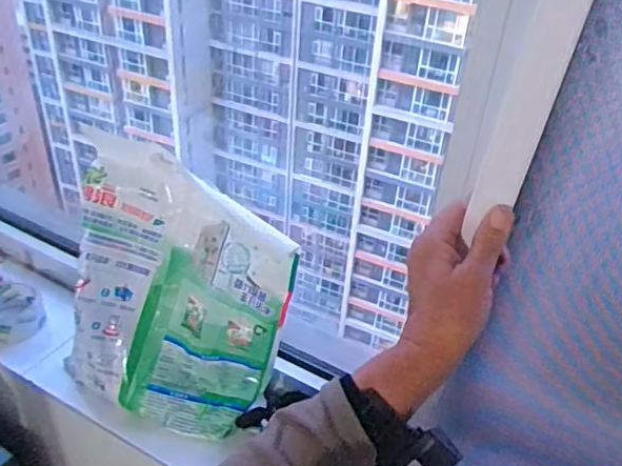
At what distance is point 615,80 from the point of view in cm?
56.0

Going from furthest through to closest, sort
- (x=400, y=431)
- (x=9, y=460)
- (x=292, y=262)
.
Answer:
1. (x=9, y=460)
2. (x=292, y=262)
3. (x=400, y=431)

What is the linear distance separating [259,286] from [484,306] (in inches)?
12.98

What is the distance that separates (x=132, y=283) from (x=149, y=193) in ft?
0.396

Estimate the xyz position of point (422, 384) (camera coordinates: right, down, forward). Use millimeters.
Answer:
(78, 106, 413)

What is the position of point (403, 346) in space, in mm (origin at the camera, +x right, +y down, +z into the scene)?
(66, 81, 422)

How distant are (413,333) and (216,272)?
342 mm

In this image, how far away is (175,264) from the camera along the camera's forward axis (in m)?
0.733

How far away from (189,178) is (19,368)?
0.396 metres

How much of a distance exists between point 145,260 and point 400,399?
0.452 metres

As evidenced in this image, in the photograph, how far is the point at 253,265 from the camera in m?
0.692

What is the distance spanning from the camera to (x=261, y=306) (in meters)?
0.693

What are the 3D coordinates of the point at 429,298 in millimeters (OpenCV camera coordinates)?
(84, 46, 419)

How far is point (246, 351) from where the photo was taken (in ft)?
2.383

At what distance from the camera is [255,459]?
410 millimetres

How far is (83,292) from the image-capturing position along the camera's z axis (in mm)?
724

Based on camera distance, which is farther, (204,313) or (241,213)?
(204,313)

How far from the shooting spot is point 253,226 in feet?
2.188

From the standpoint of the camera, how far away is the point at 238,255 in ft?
2.283

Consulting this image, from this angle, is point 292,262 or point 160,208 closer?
point 292,262

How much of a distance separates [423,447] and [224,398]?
0.398m

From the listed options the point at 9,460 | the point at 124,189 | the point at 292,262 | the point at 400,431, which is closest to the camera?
the point at 400,431
